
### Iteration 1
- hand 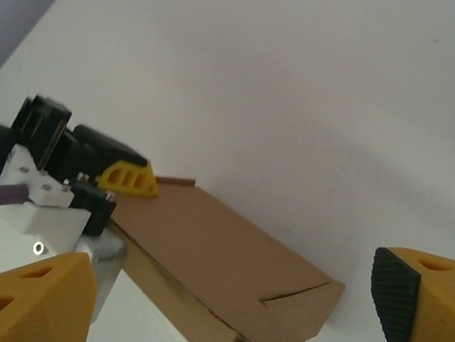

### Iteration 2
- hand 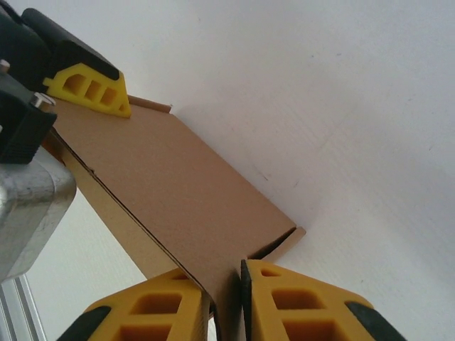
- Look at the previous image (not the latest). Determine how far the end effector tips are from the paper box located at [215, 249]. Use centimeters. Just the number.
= 12.3
